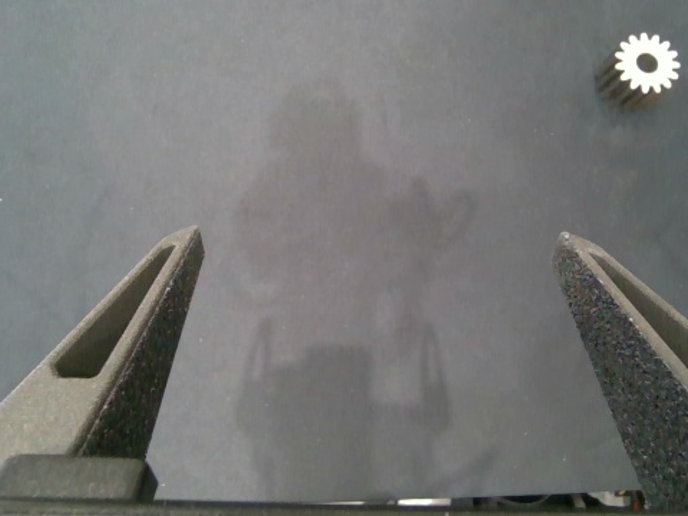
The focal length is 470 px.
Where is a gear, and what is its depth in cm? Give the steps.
Location: (637, 72)
Endpoints: (616, 53), (661, 90)
Span in the image = √((661 − 616)² + (90 − 53)²) = 58 px
Real span ≈ 3.8 cm
Depth = focal length × real span ÷ span in the image = 470 × 3.8 ÷ 58 = 30.8 cm
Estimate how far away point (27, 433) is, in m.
0.07
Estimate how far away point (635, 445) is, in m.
0.09
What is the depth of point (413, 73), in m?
0.33
